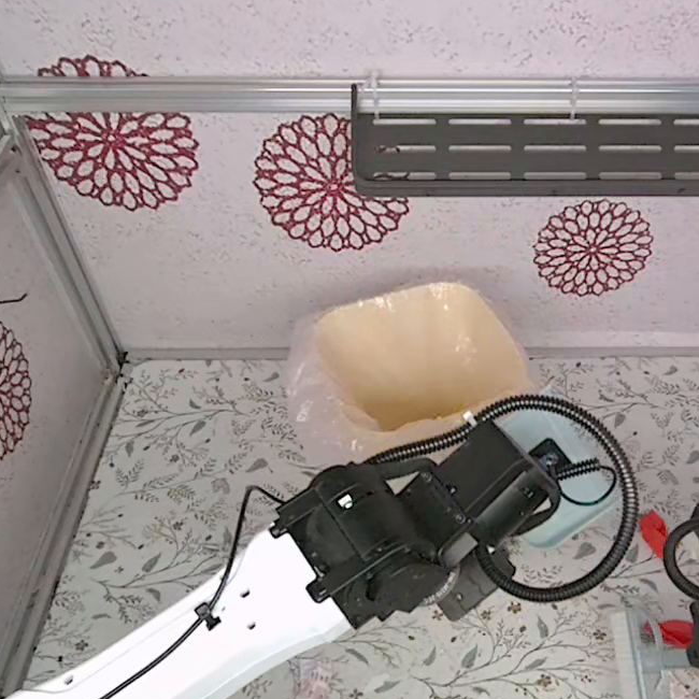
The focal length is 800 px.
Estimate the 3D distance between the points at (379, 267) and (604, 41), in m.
0.429
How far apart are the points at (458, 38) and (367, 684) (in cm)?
74.3
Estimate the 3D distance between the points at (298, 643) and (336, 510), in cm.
7.8
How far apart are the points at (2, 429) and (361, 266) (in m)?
0.516
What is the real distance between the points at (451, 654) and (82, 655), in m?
0.429
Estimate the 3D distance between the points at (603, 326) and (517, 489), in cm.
80.5
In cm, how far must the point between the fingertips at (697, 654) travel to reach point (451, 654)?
30.8
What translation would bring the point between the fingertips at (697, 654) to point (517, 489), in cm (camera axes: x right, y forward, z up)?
-18.2, -23.4, 16.8
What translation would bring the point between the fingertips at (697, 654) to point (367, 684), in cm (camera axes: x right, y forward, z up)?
-32.3, 17.6, -8.4
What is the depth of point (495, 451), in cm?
49.2
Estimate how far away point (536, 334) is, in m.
1.259
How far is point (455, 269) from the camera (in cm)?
117.0
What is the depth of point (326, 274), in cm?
116.3
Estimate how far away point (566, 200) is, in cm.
108.8
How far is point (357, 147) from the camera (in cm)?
91.4
